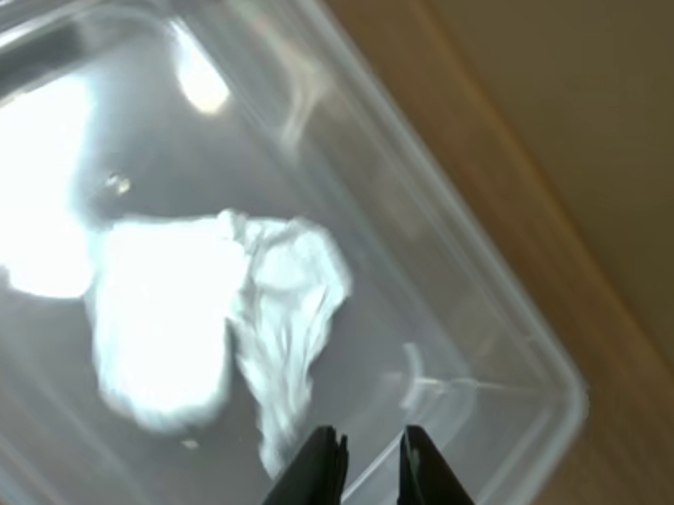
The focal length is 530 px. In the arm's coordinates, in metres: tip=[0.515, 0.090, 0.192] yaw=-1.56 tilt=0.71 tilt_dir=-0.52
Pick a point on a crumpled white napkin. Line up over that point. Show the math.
Crumpled white napkin: pixel (225, 323)
Where the gripper would land: (218, 377)
Gap right in the image ≈ 0.001 m
Gap up in the image ≈ 0.027 m
Image right, in the arm's axes = (cos(yaw), sin(yaw)) = (cos(-1.56), sin(-1.56)) = (0.011, -1.000)
Image up, in the arm's axes = (-sin(yaw), cos(yaw)) = (1.000, 0.011)
Move = gap right · image right + gap up · image up = 0.001 · (0.011, -1.000) + 0.027 · (1.000, 0.011) = (0.027, -0.001) m
Goal = tip + move = (0.515, 0.090) + (0.027, -0.001) = (0.542, 0.089) m
Distance to move = √(0.027² + (-0.001)²) = 0.027 m
Already lined up (within 0.02 m)? 0.027 ≥ 0.02, so no
